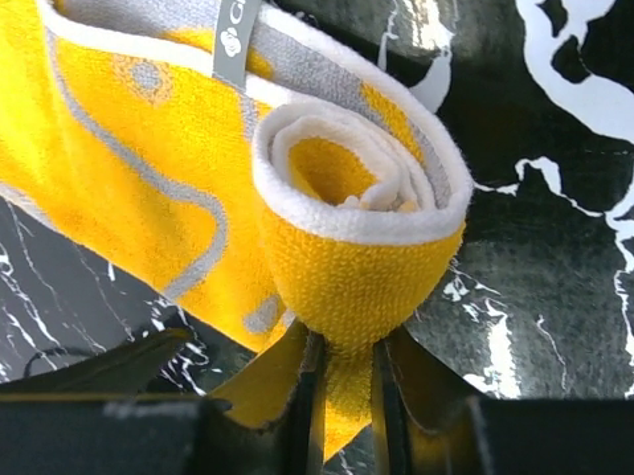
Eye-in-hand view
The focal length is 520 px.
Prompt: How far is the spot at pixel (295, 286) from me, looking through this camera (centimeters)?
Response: 11.6 centimeters.

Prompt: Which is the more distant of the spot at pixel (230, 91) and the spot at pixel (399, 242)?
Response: The spot at pixel (230, 91).

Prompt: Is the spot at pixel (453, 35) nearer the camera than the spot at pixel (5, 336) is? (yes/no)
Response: Yes.

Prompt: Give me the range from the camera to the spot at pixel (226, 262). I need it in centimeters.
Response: 19.8 centimeters.

